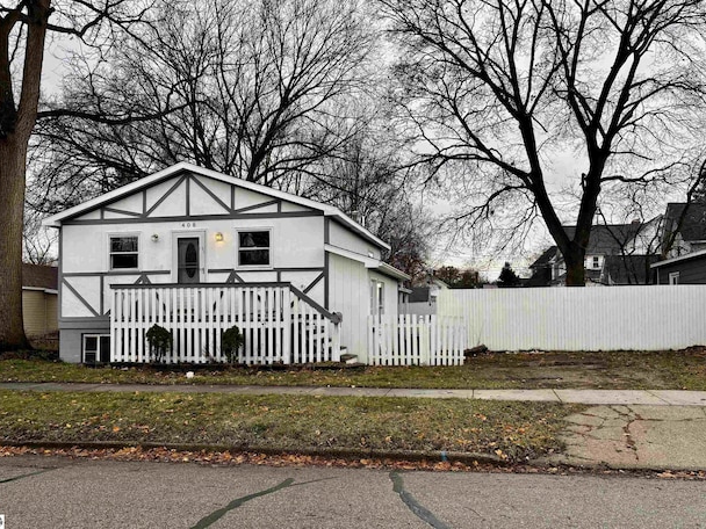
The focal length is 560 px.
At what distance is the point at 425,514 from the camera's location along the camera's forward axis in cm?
463

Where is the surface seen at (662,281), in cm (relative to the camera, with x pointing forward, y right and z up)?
(2562, 1414, -77)

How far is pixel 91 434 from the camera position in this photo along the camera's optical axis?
724cm

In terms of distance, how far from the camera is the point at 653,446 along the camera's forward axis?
21.1 ft

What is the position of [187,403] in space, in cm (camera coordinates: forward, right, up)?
(859, -251, -210)

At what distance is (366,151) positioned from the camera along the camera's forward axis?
30978 millimetres

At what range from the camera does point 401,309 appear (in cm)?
2755

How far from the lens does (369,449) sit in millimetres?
6424

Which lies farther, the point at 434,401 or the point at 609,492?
the point at 434,401

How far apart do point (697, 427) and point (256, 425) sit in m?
5.61

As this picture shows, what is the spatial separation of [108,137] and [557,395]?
22.2 m

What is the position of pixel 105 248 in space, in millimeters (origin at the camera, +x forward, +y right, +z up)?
(15924, -6950, 440)

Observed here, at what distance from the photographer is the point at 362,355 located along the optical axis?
46.2 feet

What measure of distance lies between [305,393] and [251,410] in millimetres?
1589

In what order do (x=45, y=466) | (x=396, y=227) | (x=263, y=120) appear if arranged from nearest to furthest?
(x=45, y=466)
(x=263, y=120)
(x=396, y=227)

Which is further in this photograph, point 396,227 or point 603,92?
point 396,227

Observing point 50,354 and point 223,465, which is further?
point 50,354

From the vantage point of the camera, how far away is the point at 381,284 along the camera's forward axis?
18427mm

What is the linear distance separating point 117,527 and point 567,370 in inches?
418

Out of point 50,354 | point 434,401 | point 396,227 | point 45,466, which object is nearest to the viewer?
point 45,466

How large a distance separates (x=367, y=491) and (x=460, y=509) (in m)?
0.94

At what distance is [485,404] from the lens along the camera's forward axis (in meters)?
8.26

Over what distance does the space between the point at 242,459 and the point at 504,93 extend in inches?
752
